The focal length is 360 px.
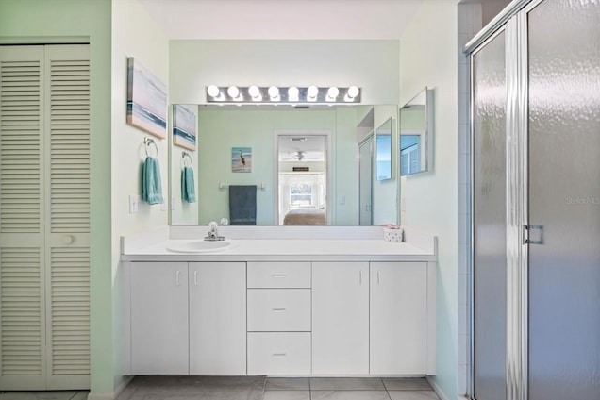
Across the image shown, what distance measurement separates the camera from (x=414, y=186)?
2.46 m

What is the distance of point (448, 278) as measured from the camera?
6.39 feet

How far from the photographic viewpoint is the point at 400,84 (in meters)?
2.75

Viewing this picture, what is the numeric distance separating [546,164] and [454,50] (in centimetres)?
87

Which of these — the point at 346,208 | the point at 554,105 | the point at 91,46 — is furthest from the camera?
the point at 346,208

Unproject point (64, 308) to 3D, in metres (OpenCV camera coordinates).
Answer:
(-1.34, 0.61, 2.05)

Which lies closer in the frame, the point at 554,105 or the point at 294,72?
the point at 554,105

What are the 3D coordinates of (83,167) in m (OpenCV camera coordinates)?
(-1.22, -0.18, 2.04)

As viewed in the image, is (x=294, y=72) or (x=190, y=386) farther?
(x=294, y=72)

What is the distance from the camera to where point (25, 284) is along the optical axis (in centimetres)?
204

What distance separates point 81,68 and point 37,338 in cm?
155

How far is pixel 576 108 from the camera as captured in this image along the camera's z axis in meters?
1.10

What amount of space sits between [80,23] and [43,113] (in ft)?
1.79

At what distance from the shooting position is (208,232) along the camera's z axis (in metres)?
2.70

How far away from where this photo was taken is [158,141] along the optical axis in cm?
259

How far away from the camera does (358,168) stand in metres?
2.77

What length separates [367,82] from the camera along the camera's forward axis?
110 inches

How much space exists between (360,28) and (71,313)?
2.60 meters

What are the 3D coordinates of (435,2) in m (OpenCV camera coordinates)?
(0.77, -1.12, 2.04)

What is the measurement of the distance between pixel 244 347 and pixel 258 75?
193cm

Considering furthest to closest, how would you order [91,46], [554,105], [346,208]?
[346,208] → [91,46] → [554,105]

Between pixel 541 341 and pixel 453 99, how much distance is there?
117 cm

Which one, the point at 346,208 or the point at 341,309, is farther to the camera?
the point at 346,208
